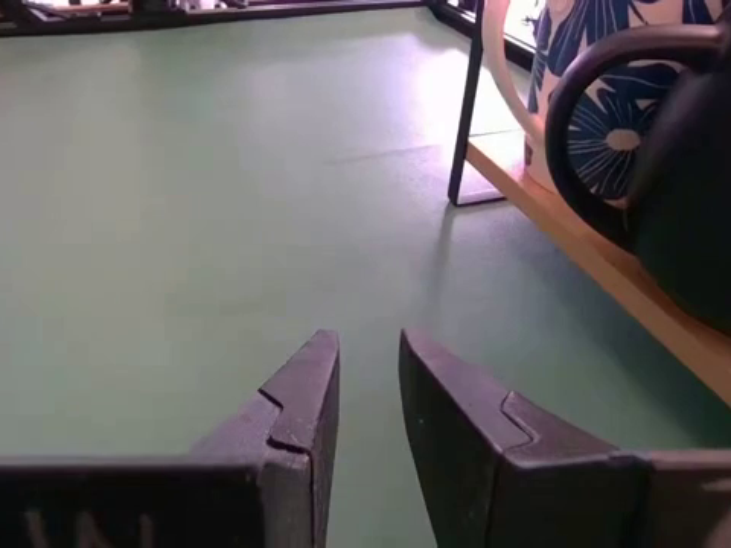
Q: Looking at this photo, what's the depth of the spot at pixel (x=125, y=171) (centimetres)?
A: 34.5
Q: How far back from the lens is the spot at pixel (x=245, y=226) (centimetres)?
A: 30.4
Q: Looking at this photo, what's the depth of the spot at pixel (x=462, y=145) (centimetres)?
A: 30.4
Q: Tell me the distance from the camera to the spot at pixel (x=47, y=286). In centimetres, please.
A: 25.2
Q: Camera-wise, the spot at pixel (x=316, y=70) or the spot at pixel (x=217, y=210), which is closer?
A: spot at pixel (x=217, y=210)
Q: Estimate, in the real 3D scene, the distance from the spot at pixel (x=529, y=174) to the spot at pixel (x=125, y=171). In centimetres, please.
A: 27.3
Q: Distance, the spot at pixel (x=316, y=70) to the spot at pixel (x=47, y=286) (centimetres)?
A: 36.9
Q: Compute the depth of the spot at pixel (x=529, y=174) in camera coordinates. In centimetres, please.
A: 26.9
